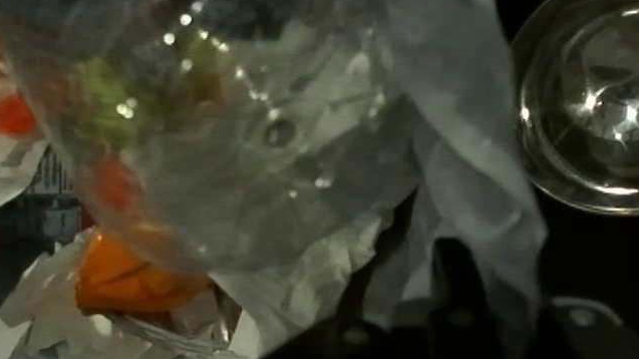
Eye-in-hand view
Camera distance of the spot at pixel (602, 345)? The depth is 11.7 cm.
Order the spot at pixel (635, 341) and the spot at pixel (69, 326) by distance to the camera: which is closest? That's the spot at pixel (635, 341).
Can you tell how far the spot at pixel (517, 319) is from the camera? 13.6 cm, roughly.
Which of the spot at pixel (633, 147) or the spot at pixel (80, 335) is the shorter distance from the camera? The spot at pixel (80, 335) is closer to the camera.
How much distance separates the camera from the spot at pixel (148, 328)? 24.5 cm from the camera.
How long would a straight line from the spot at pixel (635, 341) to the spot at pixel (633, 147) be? They're about 26.3 cm apart.
